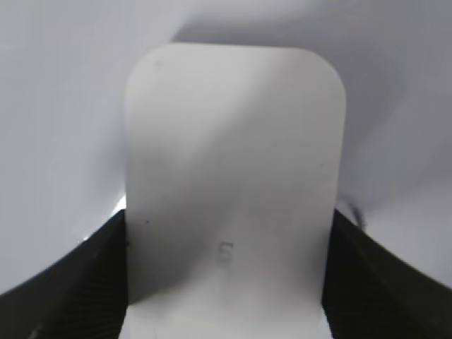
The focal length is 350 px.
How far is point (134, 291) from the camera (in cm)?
10.7
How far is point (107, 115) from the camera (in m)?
0.138
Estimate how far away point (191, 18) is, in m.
0.126
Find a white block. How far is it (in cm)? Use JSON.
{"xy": [229, 191], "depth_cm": 9.9}
